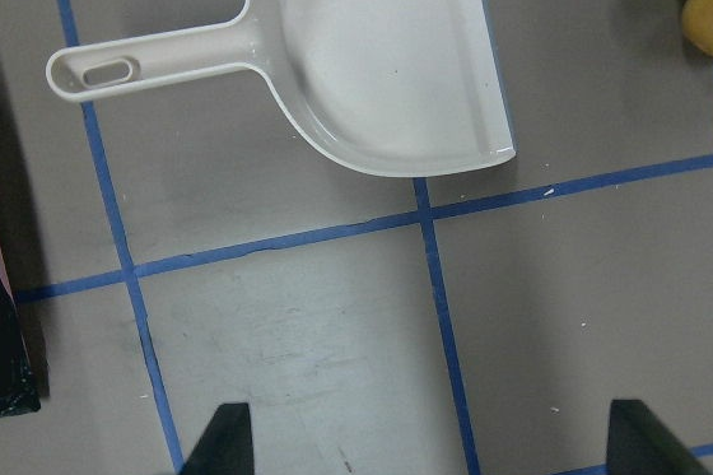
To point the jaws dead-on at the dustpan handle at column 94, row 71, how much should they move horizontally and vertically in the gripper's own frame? left: 205 millimetres; up: 112 millimetres
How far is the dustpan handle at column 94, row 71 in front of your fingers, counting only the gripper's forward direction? 247 millimetres
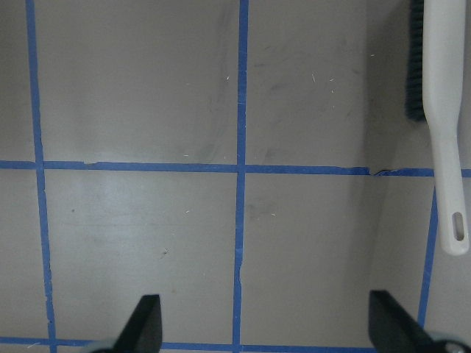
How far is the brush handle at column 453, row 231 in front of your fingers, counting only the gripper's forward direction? 173 millimetres
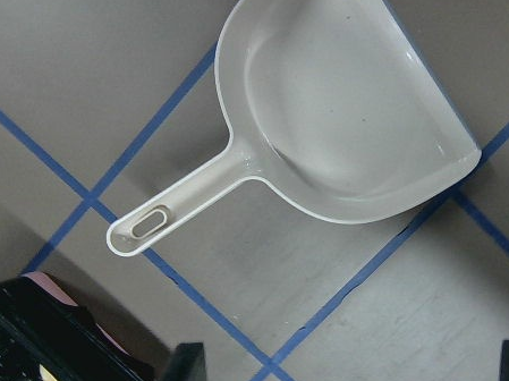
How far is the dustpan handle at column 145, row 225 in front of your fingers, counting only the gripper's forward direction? 260 millimetres
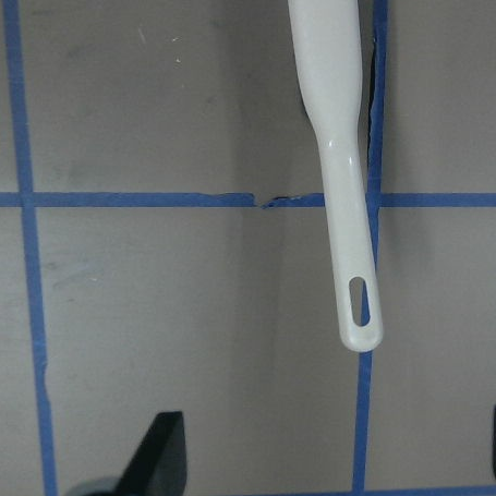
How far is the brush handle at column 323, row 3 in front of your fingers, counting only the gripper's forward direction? 141 millimetres
